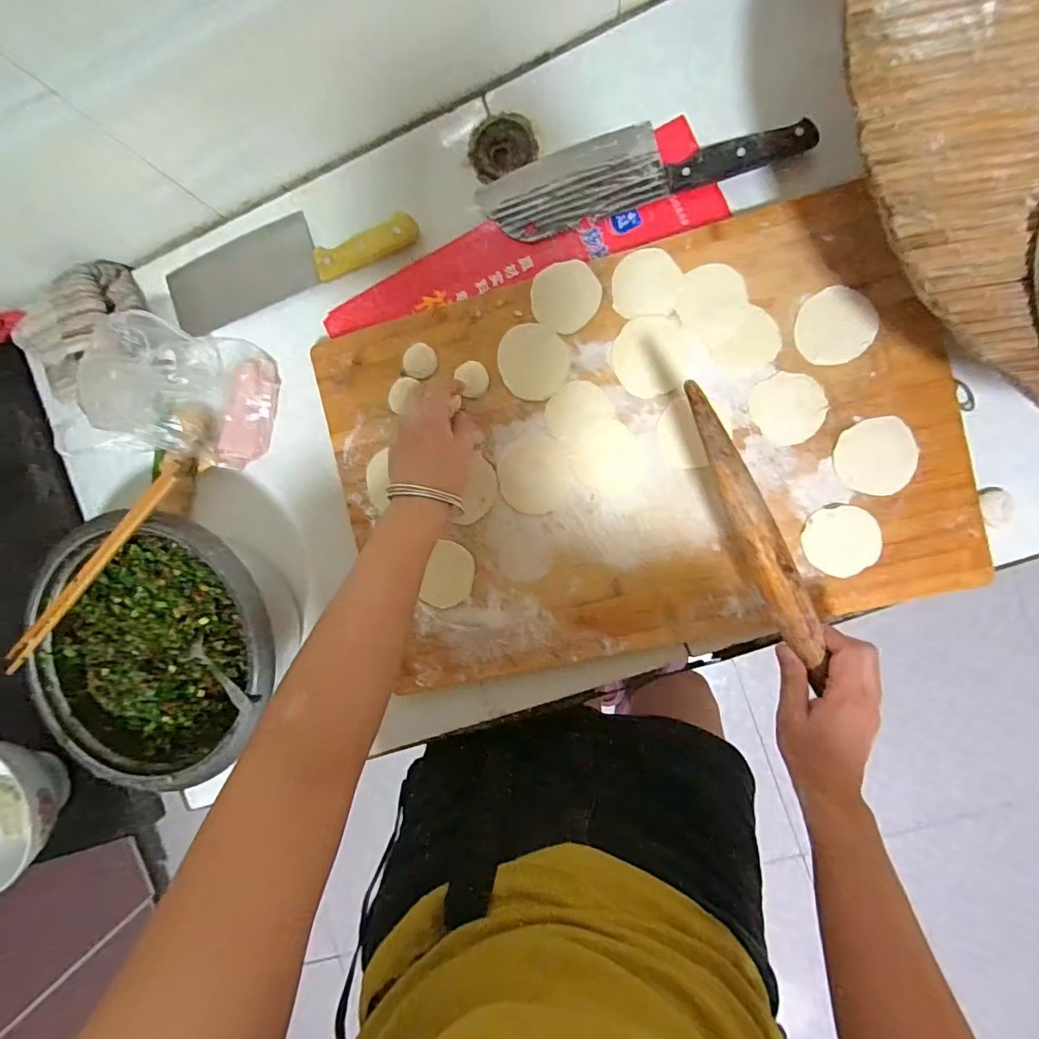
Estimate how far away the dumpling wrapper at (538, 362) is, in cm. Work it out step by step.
Edge pixels: (533, 323), (533, 402)
True span across the line of sight ≈ 7.6 cm
Span in the image = 402 − 323 = 79 px
Focal length ≈ 520 px
Depth = focal length × true span / span in the image = 520 × 7.6 / 79 = 50.0 cm
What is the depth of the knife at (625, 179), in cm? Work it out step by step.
Edge pixels: (490, 220), (806, 118)
True span across the line of sight ≈ 31.3 cm
Span in the image = √((806 − 490)² + (220 − 118)²) = 332 px
Depth = focal length × true span / span in the image = 520 × 31.3 / 332 = 49.0 cm
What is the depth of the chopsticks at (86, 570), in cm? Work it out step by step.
Edge pixels: (179, 465), (5, 670)
True span across the line of sight ≈ 24.5 cm
Span in the image = √((179 − 5)² + (670 − 465)²) = 269 px
Depth = focal length × true span / span in the image = 520 × 24.5 / 269 = 47.4 cm
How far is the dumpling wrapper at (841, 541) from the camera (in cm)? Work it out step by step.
Edge pixels: (800, 541), (883, 541)
True span across the line of sight ≈ 7.4 cm
Span in the image = 883 − 800 = 83 px
Depth = focal length × true span / span in the image = 520 × 7.4 / 83 = 46.4 cm
